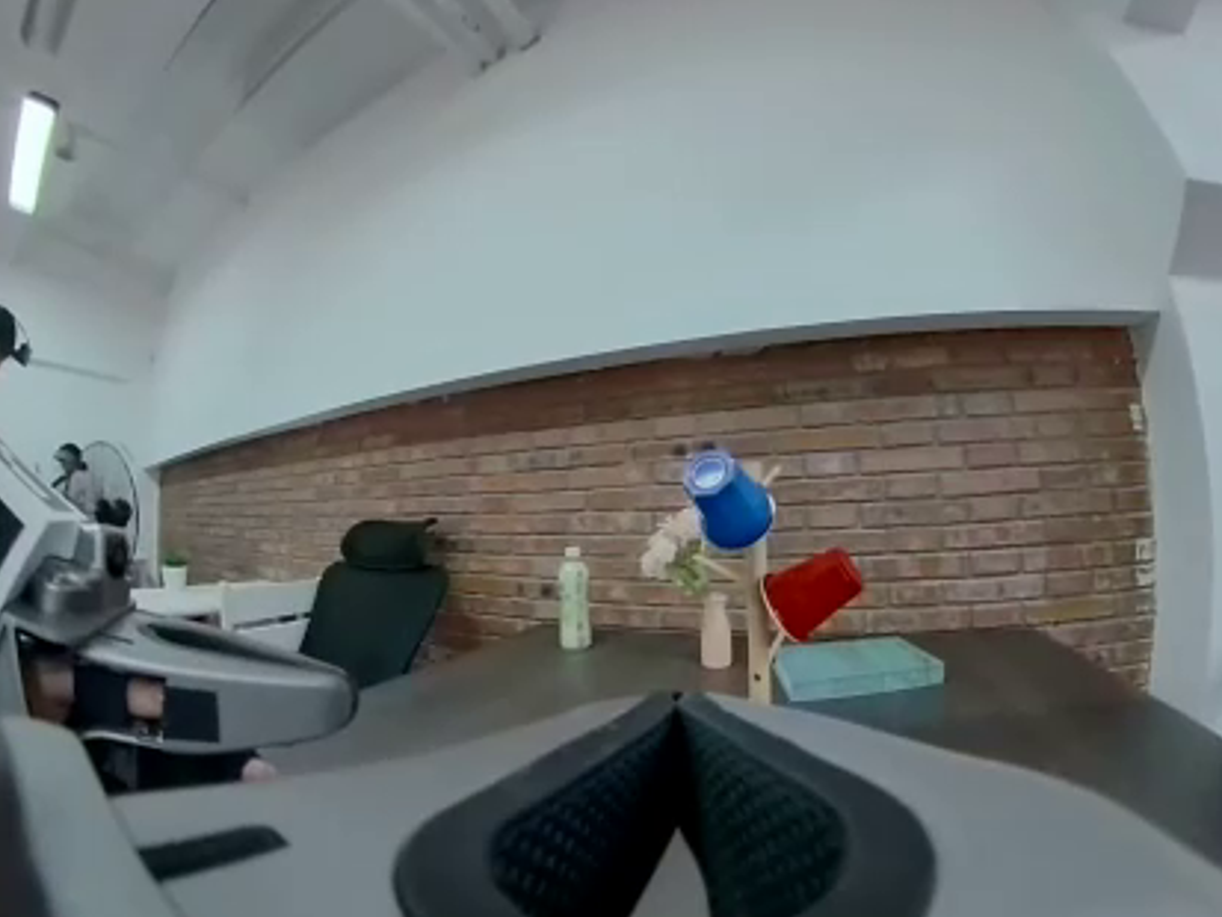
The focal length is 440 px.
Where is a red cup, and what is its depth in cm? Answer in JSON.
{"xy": [800, 596], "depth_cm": 38.5}
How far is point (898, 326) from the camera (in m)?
0.870
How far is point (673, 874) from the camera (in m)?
0.284
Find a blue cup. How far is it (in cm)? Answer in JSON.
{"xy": [735, 507], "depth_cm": 38.0}
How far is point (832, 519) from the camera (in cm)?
96.4
